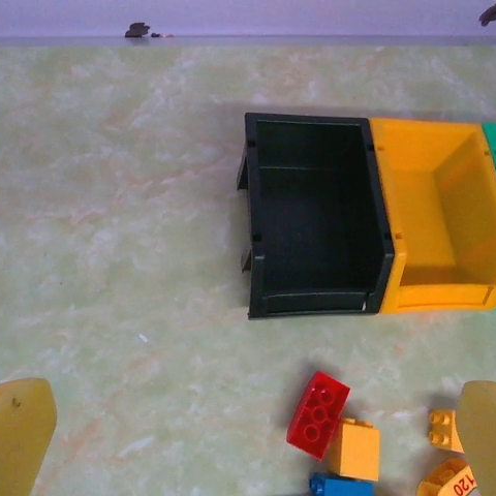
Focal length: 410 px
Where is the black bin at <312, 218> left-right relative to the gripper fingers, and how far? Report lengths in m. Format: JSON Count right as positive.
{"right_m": 0.058}

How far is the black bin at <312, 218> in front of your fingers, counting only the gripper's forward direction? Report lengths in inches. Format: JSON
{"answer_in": 12.6}

